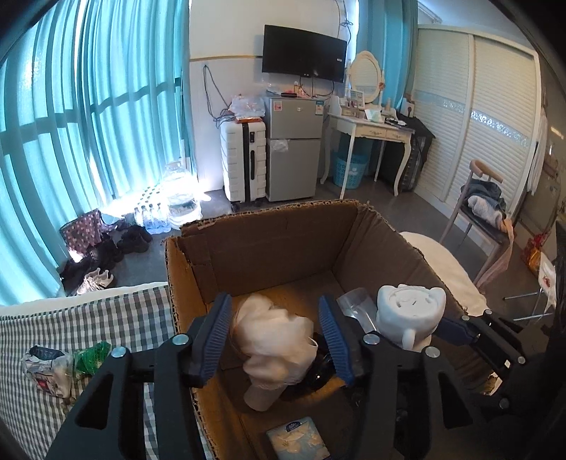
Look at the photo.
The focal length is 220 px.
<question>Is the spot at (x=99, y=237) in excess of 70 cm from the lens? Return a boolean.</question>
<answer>True</answer>
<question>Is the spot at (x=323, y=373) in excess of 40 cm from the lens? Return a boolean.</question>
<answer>False</answer>
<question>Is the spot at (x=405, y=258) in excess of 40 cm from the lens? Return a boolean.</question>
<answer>False</answer>
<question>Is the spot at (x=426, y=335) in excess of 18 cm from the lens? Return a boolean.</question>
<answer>False</answer>
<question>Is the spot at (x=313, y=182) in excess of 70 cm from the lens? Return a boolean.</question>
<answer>True</answer>
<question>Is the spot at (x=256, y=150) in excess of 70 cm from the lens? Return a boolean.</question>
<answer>True</answer>
